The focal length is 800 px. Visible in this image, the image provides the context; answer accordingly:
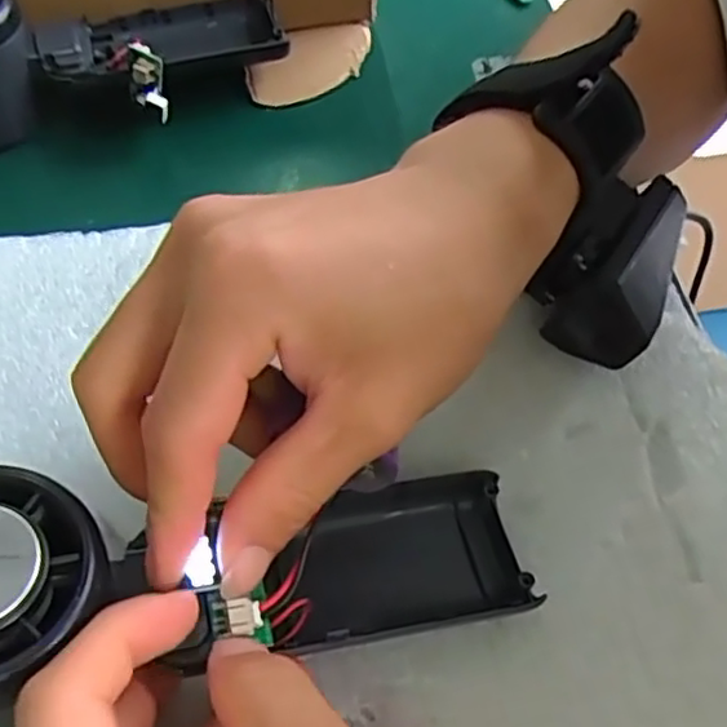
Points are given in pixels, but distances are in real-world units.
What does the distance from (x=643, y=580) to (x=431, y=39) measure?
0.943 feet

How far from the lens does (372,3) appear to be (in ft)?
1.29

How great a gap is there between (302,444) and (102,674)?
66 mm

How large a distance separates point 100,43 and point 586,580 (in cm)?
30.1

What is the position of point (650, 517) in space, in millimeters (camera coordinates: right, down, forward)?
(84, 45, 234)

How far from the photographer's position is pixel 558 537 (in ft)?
0.76

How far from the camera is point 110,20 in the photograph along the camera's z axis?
36.5 cm

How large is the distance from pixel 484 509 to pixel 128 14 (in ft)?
0.92

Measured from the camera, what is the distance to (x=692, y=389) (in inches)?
10.39

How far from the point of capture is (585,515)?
235mm

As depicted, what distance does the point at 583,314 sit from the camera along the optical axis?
252 mm

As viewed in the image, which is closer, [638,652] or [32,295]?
[638,652]

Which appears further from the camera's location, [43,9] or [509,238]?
[43,9]

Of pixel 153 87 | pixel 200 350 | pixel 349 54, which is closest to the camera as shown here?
pixel 200 350

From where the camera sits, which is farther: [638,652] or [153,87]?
[153,87]

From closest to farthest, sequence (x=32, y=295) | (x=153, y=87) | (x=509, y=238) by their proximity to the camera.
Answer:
(x=509, y=238) < (x=32, y=295) < (x=153, y=87)

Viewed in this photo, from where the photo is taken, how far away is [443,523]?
0.23 metres

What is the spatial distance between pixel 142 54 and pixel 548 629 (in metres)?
0.26

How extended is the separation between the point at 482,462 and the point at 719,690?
3.47 inches

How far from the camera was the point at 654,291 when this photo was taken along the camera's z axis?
259 mm

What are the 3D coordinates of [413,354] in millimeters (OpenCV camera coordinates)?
(12, -2, 186)

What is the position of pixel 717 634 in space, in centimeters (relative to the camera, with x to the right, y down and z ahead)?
(9.5, 7.3, 21.4)

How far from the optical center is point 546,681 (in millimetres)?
208
